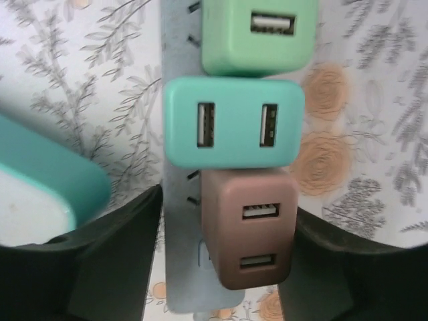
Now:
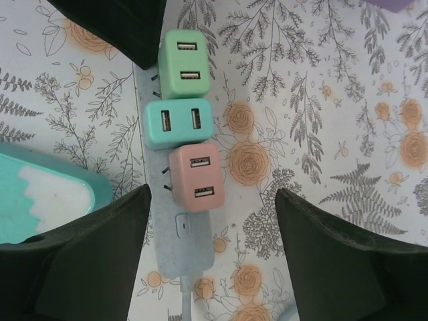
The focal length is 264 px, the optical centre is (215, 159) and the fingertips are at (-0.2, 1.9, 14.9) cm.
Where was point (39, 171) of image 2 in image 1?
out of view
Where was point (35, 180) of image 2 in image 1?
out of view
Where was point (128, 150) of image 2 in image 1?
[143, 122]
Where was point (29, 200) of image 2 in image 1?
out of view
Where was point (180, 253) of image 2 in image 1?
[198, 287]
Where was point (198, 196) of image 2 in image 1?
[247, 265]
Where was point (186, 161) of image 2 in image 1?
[235, 209]
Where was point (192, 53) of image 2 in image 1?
out of view
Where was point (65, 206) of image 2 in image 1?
[27, 226]
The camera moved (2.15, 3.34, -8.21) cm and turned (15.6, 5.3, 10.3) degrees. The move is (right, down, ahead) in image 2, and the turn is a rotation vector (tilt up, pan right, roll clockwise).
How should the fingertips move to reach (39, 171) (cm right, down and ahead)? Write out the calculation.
Same point in image 1: out of view, so can't triangulate
Depth ≈ 16.2 cm
Right of the camera = (x − centre x) × depth ÷ focal length = (39 − 215) × 16.2 ÷ 264 = -10.8 cm
Down from the camera = (y − centre y) × depth ÷ focal length = (171 − 159) × 16.2 ÷ 264 = 0.7 cm
Offset = (right, down, depth) − fingertips = (-10.8, 0.7, 16.2) − (-0.2, 1.9, 14.9) = (-10.6, -1.2, 1.3) cm
Between the fingers? no
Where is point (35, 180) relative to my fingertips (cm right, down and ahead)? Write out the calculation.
Same point in image 1: out of view, so can't triangulate
Depth ≈ 16.1 cm
Right of the camera = (x − centre x) × depth ÷ focal length = (35 − 215) × 16.1 ÷ 264 = -11.0 cm
Down from the camera = (y − centre y) × depth ÷ focal length = (180 − 159) × 16.1 ÷ 264 = 1.3 cm
Offset = (right, down, depth) − fingertips = (-11.0, 1.3, 16.1) − (-0.2, 1.9, 14.9) = (-10.8, -0.6, 1.2) cm
Between the fingers? no
